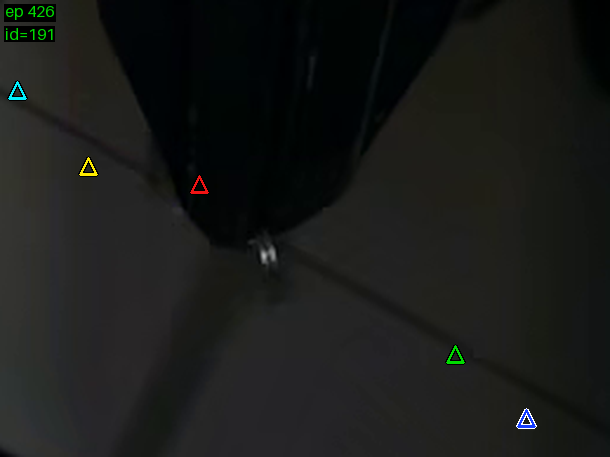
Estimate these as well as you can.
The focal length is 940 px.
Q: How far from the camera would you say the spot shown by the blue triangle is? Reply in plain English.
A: Depth: 74.9 centimeters.
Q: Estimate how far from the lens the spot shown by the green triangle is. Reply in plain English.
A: Roughly 74.3 centimeters.
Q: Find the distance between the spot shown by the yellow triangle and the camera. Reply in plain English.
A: That's 71.9 centimeters.
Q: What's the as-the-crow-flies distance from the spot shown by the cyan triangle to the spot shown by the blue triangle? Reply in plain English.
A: About 47.3 centimeters.
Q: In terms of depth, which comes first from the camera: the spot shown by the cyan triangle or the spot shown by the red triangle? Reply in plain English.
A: The spot shown by the red triangle, it seems.
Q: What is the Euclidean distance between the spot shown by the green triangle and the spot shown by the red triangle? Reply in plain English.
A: approx 67.3 centimeters
